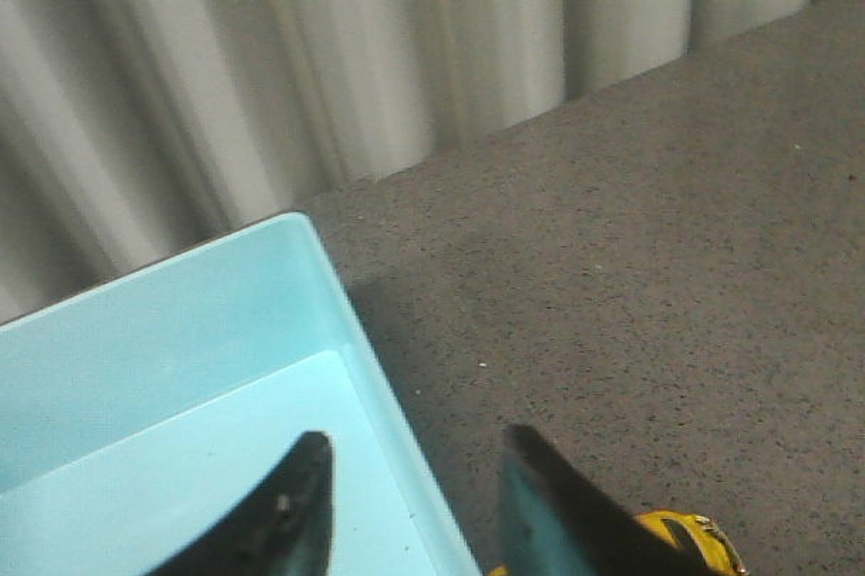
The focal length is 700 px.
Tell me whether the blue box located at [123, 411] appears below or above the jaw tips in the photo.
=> In the photo, the blue box located at [123, 411] is above the jaw tips.
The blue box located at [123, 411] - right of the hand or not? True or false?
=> False
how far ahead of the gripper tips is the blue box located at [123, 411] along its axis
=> The forward offset of the blue box located at [123, 411] from the gripper's fingertips along the tool axis is 10 inches.
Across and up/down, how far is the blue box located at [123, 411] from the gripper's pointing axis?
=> To center the blue box located at [123, 411] on the tool axis, the gripper moves 6 inches to the left and 5 inches down.
